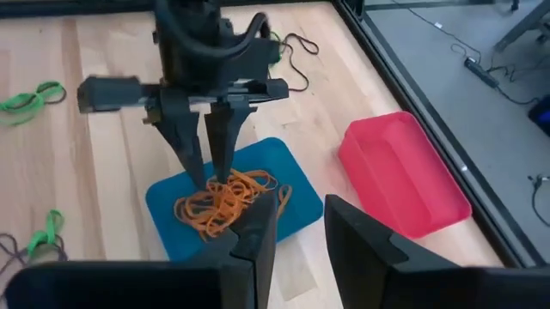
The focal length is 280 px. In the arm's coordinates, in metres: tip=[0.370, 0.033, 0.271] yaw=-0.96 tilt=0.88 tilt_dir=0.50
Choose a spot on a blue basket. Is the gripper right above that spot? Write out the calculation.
Blue basket: at (266, 155)
Spot straight below the gripper: (255, 277)
Offset right in the image ≈ 0.008 m
Offset up in the image ≈ 0.159 m
Image right, in the arm's axes = (cos(yaw), sin(yaw)) = (cos(-0.96), sin(-0.96)) = (0.574, -0.819)
Image up, in the arm's axes = (-sin(yaw), cos(yaw)) = (0.819, 0.574)
Move = offset right × image right + offset up × image up = 0.008 × (0.574, -0.819) + 0.159 × (0.819, 0.574) = (0.135, 0.085) m
Goal = tip + move = (0.370, 0.033) + (0.135, 0.085) = (0.505, 0.118) m
Length of the move = √(0.135² + 0.085²) = 0.160 m
Lined up (within 0.02 m)? 0.160 ≥ 0.02, so no
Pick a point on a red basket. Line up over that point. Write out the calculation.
Red basket: at (411, 196)
Spot straight below the gripper: (255, 277)
Offset right in the image ≈ 0.251 m
Offset up in the image ≈ 0.126 m
Image right, in the arm's axes = (cos(yaw), sin(yaw)) = (cos(-0.96), sin(-0.96)) = (0.574, -0.819)
Image up, in the arm's axes = (-sin(yaw), cos(yaw)) = (0.819, 0.574)
Move = offset right × image right + offset up × image up = 0.251 × (0.574, -0.819) + 0.126 × (0.819, 0.574) = (0.247, -0.133) m
Goal = tip + move = (0.370, 0.033) + (0.247, -0.133) = (0.617, -0.100) m
Length of the move = √(0.247² + (-0.133)²) = 0.281 m
Lined up before moving (within 0.02 m)? 0.281 ≥ 0.02, so no
